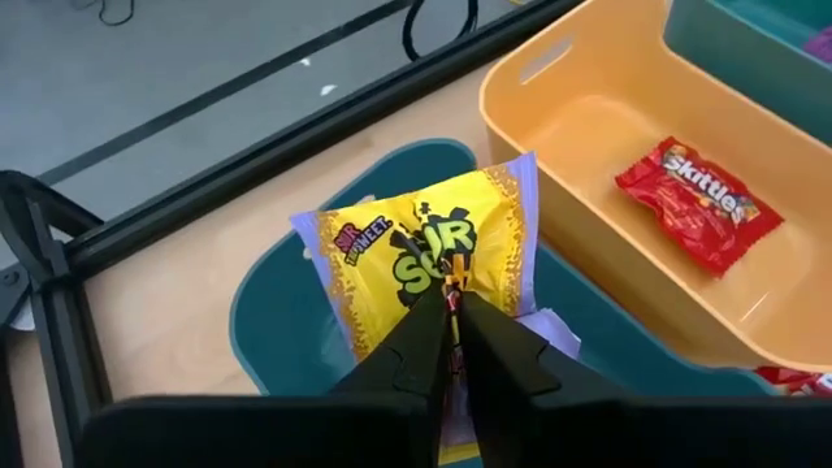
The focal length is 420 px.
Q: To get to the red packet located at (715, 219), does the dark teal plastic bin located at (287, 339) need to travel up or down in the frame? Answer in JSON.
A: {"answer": "up"}
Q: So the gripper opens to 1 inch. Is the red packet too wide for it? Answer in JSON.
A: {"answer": true}
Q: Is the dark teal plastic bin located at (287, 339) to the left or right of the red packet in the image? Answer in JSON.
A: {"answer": "left"}
